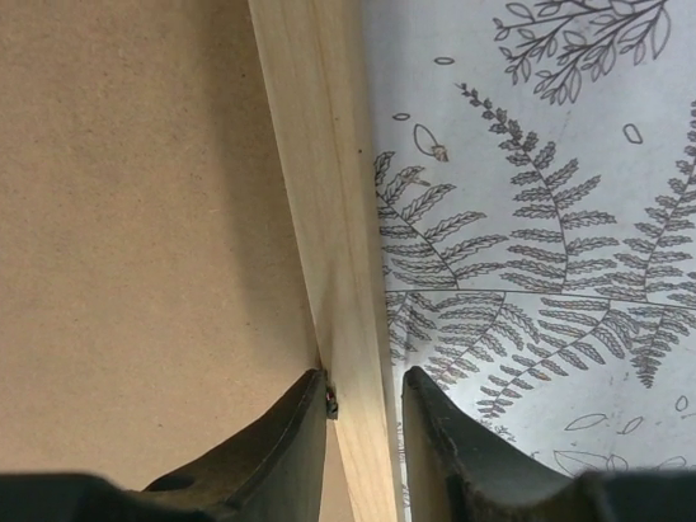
Robot, how far are your fingertips from the board at (41, 216) in inches? No need to be exact. Just the number.
Answer:
4
